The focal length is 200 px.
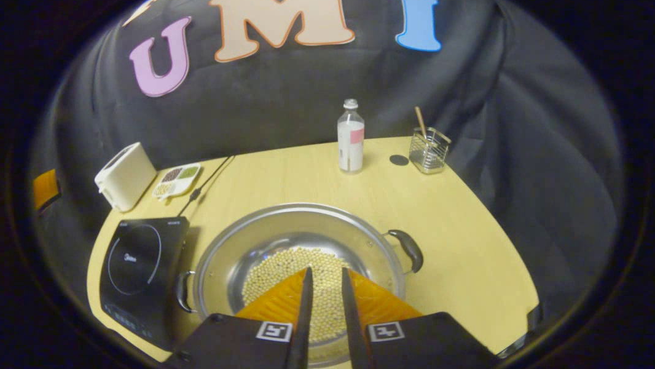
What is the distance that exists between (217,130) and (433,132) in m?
0.646

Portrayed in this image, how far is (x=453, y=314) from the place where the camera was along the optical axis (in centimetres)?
19.9

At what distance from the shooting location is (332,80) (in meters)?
0.468

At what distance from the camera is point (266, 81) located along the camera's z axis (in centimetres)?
44.4

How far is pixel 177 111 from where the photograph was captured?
0.435m

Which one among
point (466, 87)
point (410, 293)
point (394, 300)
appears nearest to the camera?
point (394, 300)

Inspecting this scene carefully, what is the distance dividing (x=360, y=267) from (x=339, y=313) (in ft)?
0.301

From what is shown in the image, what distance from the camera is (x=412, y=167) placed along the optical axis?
1.643 feet

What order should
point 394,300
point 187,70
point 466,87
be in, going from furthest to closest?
point 466,87 > point 187,70 > point 394,300

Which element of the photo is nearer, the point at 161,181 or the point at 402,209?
the point at 402,209

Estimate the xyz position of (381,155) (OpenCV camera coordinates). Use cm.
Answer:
(15.6, -9.7, 55.3)

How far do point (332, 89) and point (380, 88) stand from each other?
0.459ft

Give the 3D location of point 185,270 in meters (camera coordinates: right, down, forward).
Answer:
(-0.282, 0.192, 0.278)

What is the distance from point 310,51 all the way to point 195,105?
1.229 feet

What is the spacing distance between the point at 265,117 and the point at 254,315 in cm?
56.3

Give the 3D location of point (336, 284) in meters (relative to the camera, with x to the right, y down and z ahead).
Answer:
(0.014, 0.177, 0.272)

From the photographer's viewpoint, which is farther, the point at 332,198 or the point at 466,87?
the point at 466,87

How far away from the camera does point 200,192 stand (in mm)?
436

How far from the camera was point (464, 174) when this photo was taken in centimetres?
75.1

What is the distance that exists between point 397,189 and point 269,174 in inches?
13.08

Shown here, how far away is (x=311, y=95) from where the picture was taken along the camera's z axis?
49.7 centimetres

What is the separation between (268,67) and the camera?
41.3cm

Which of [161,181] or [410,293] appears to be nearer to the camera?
[410,293]
